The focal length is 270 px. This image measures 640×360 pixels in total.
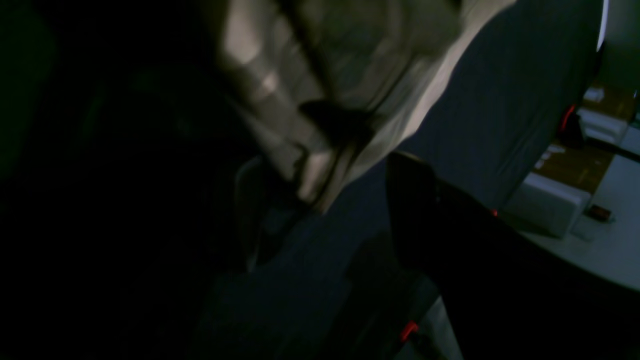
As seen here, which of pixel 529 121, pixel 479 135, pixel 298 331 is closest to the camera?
pixel 298 331

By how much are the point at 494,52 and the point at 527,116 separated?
18.3 centimetres

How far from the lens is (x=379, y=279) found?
0.774ft

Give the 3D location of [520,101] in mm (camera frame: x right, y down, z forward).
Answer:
(220, -87, 301)

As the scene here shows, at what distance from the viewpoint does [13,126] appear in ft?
0.200

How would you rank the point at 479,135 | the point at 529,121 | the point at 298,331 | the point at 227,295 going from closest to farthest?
the point at 227,295 < the point at 298,331 < the point at 479,135 < the point at 529,121

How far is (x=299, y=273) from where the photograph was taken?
0.156 meters

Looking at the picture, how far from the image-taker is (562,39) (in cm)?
31.7

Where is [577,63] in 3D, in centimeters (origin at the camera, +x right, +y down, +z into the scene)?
(39.1, -17.9, 41.1)

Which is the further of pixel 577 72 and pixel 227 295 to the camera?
pixel 577 72

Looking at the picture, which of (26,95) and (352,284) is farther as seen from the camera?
(352,284)

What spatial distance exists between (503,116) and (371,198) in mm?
204

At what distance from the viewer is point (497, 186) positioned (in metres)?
0.363

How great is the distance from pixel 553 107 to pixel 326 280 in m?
0.456

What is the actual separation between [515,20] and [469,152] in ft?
0.354

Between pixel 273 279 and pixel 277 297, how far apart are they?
0.050 feet

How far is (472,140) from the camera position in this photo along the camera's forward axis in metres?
0.250

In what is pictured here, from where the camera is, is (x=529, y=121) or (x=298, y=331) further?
(x=529, y=121)

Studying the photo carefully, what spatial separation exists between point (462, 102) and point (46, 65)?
0.730 feet

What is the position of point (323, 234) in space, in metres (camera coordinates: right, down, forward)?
(0.001, 0.031, 0.157)

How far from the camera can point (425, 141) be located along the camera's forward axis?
0.618 ft

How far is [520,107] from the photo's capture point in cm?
30.9

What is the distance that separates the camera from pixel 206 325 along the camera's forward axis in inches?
4.90
